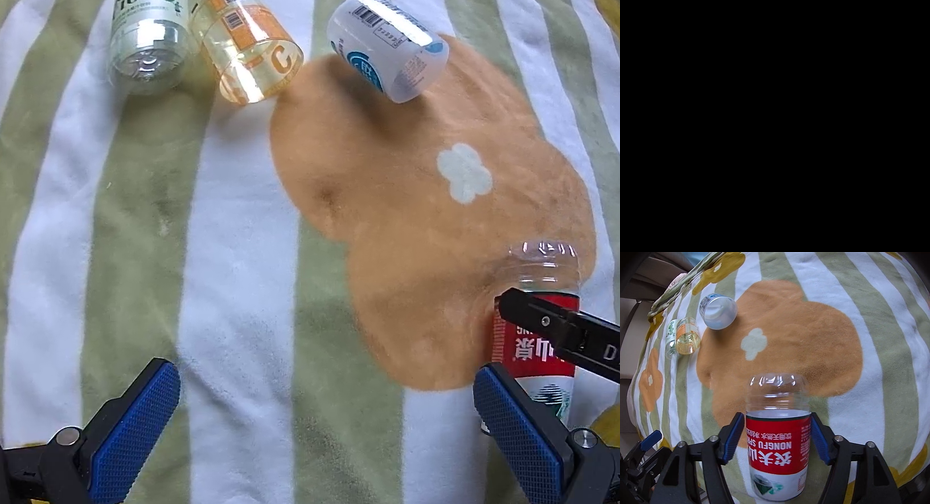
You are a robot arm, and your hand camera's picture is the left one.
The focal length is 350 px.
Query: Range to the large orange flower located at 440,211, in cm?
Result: 21.1 centimeters
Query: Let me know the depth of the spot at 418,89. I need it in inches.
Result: 8.3 inches
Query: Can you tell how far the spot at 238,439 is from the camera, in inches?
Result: 6.5 inches
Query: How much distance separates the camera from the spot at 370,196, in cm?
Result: 21.1 centimeters
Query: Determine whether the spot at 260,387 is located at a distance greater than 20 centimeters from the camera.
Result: No
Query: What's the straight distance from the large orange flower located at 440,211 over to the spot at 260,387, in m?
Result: 0.151 meters
